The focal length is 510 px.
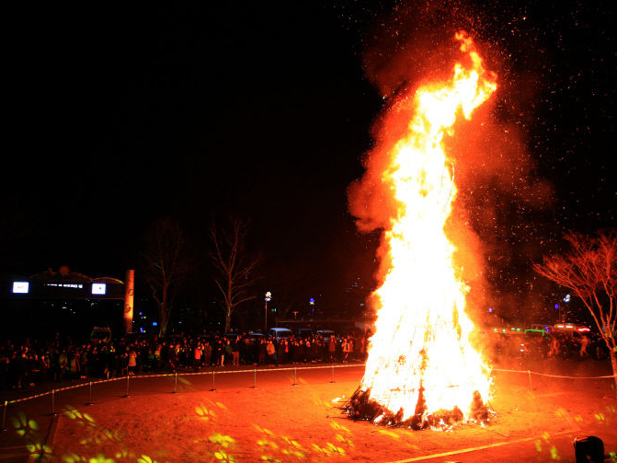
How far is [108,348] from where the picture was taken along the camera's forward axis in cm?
2206

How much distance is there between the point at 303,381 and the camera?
20.3 m

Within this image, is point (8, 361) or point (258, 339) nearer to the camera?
point (8, 361)

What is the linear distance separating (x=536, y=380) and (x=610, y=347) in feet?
15.1

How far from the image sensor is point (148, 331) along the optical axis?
52919 millimetres

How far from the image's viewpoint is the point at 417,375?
12880 millimetres

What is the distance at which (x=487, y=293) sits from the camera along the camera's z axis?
5371 cm

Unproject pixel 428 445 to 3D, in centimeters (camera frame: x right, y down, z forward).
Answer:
(255, 457, 1076)

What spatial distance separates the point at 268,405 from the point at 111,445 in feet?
17.9

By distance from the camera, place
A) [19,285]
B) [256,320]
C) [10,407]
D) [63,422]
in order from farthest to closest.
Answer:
[256,320] → [19,285] → [10,407] → [63,422]

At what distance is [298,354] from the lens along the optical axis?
2725cm

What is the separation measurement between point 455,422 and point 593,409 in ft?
15.4

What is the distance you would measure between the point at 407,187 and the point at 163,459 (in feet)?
29.9

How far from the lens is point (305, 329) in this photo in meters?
38.4

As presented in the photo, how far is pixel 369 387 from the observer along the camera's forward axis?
13.8m

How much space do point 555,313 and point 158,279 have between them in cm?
4659

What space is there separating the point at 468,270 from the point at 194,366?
3228 centimetres

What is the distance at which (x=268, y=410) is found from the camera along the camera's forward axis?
47.4ft

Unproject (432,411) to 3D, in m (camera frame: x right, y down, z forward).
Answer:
(3.09, 4.49, 12.54)

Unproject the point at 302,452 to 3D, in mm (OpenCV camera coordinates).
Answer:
(-129, 4439, 10175)

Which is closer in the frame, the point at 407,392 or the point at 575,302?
the point at 407,392

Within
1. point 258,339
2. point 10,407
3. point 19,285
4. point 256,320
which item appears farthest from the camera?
point 256,320

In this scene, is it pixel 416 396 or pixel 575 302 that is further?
pixel 575 302
